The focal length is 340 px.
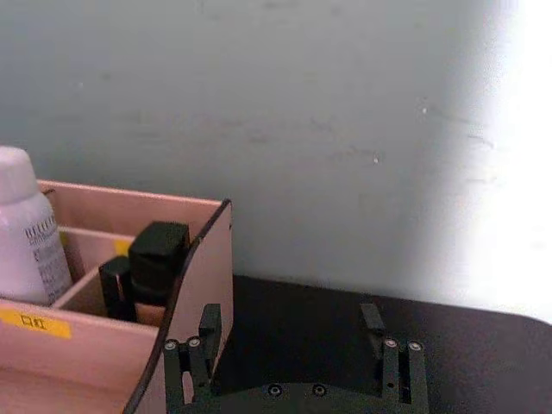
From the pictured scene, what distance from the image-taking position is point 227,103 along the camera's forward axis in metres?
0.339

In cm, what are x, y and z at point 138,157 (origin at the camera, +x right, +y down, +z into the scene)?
(-15.3, -5.6, 38.2)

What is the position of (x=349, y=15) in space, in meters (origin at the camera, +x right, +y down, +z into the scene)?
(0.065, -0.164, 0.288)

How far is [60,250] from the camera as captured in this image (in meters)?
0.236

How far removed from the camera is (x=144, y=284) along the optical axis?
0.669 ft

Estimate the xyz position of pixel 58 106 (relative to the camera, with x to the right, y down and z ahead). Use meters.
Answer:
(-0.238, -0.112, 0.372)

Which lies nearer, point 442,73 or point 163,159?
point 442,73

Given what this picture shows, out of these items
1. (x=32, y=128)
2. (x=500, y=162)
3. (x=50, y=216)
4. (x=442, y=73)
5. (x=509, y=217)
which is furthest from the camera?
(x=32, y=128)

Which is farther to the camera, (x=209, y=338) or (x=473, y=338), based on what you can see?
(x=473, y=338)

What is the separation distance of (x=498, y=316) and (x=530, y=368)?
6.2cm

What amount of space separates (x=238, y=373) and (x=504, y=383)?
231mm

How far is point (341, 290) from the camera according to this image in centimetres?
39.2

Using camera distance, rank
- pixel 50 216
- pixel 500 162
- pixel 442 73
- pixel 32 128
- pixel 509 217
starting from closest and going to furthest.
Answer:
pixel 50 216 → pixel 442 73 → pixel 500 162 → pixel 509 217 → pixel 32 128

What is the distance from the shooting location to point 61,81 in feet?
1.177

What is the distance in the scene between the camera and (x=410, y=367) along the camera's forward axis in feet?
0.406

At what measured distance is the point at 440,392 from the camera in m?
0.281

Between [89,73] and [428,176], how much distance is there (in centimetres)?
36.2

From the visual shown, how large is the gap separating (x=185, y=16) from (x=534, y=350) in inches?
18.01

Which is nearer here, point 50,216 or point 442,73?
point 50,216

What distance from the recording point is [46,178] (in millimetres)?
417

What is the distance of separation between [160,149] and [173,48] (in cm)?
10.5

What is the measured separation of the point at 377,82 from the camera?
307 millimetres

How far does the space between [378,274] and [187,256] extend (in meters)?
0.257
